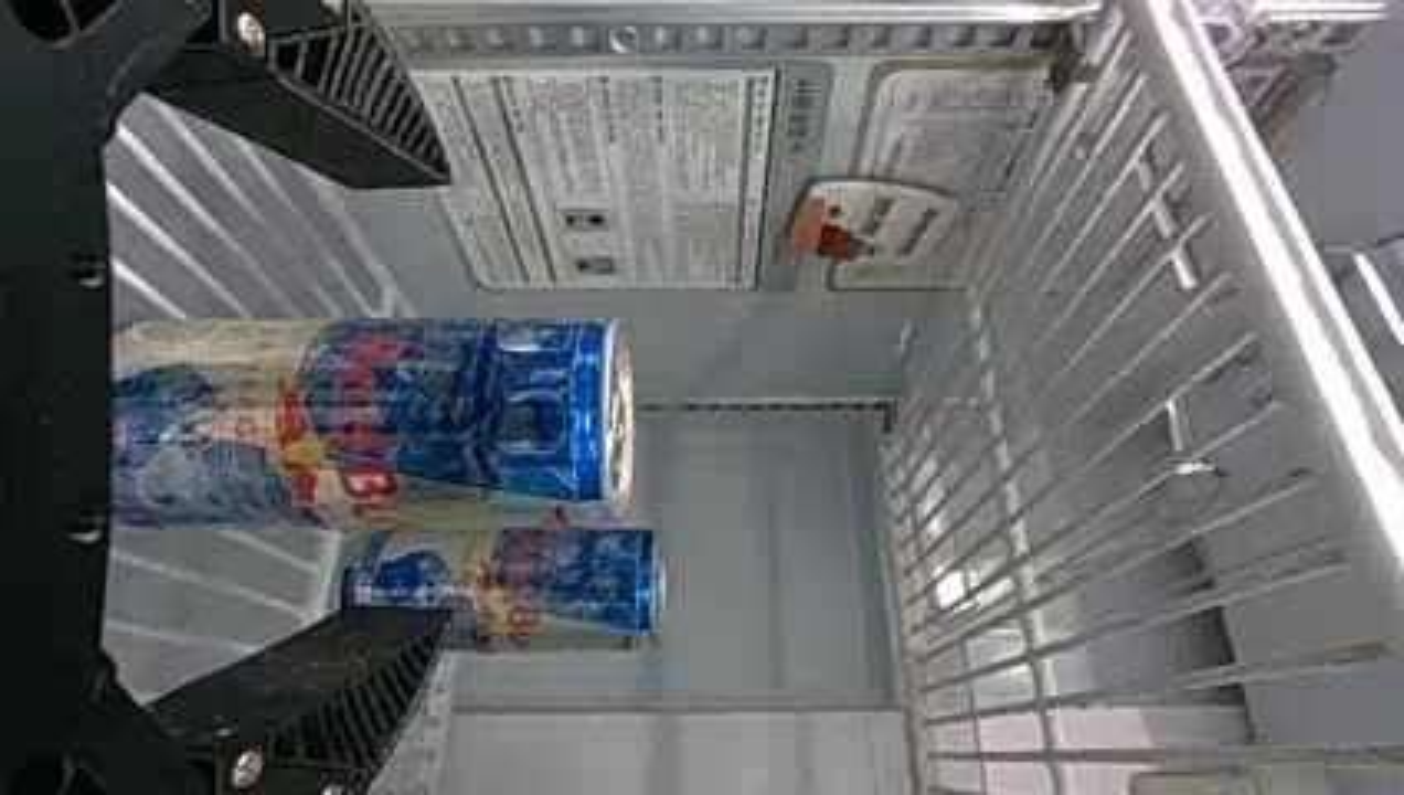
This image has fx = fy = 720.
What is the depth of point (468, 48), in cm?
24.4
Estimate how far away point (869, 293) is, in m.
0.37
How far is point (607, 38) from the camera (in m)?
0.24
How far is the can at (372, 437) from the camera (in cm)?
16.7
